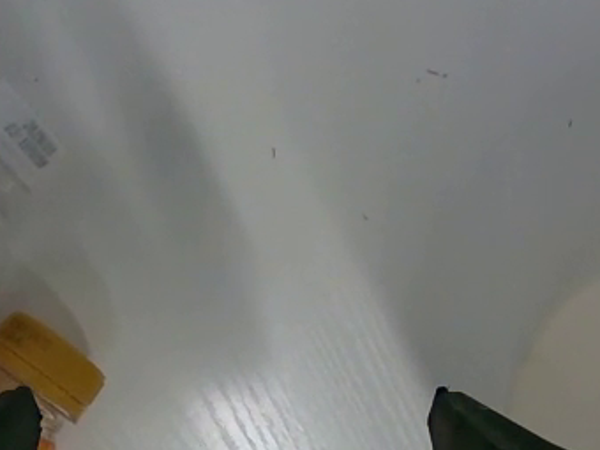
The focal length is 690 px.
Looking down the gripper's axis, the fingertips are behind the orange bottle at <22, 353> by 4.9 centimetres.
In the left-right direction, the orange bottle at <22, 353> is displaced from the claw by 6.8 centimetres left.
